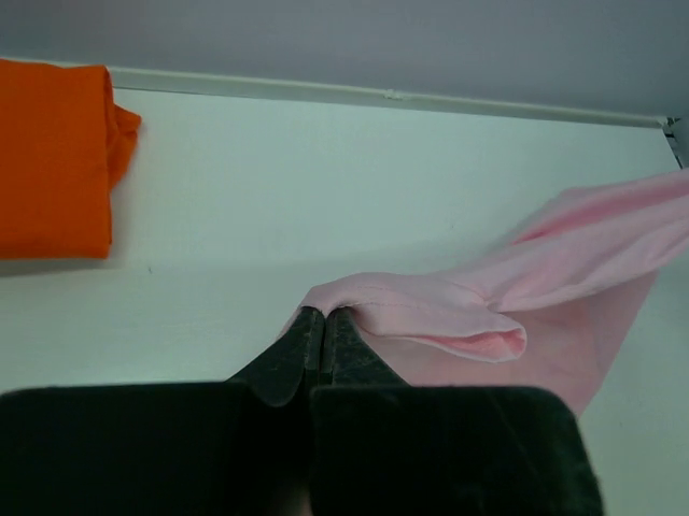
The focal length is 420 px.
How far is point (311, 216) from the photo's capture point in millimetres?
510

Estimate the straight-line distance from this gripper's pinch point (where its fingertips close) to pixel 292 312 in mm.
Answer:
317

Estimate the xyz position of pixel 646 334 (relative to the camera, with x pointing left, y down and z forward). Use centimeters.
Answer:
(-39.9, 9.4, 55.6)

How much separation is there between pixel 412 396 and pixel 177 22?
22.17 inches

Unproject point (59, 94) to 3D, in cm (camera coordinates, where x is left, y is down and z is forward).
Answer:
(28.1, -16.6, 40.6)

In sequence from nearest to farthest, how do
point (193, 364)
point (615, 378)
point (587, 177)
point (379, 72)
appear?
point (193, 364), point (615, 378), point (379, 72), point (587, 177)

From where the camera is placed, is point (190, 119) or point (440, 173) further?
point (440, 173)

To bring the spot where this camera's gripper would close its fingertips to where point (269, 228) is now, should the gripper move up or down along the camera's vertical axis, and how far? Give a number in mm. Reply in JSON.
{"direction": "up", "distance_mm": 58}

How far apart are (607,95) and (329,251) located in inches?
21.81

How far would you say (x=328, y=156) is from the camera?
1.805 feet

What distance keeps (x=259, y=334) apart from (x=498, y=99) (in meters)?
0.52

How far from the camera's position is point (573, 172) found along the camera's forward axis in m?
0.64

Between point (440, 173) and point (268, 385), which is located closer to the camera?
point (268, 385)

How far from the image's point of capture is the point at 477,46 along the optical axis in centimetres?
56.2

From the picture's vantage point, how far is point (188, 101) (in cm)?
53.2

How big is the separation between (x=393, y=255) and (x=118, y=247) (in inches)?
12.08

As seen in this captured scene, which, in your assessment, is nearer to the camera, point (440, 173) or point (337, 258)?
point (337, 258)

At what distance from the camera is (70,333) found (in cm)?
40.1

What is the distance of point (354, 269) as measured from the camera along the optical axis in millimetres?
496

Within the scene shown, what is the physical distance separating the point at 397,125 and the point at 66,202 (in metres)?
0.42

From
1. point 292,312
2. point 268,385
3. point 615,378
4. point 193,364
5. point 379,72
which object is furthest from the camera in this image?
point 379,72

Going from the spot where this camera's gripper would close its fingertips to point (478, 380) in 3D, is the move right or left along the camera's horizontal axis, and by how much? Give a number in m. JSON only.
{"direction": "right", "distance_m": 0.105}

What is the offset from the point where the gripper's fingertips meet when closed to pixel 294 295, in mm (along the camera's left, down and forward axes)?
(53, 18, 318)

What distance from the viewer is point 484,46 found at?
563 millimetres

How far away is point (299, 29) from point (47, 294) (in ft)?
1.33

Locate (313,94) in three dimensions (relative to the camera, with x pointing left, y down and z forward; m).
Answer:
(0.047, -0.237, 0.583)

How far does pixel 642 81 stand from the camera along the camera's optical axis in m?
0.67
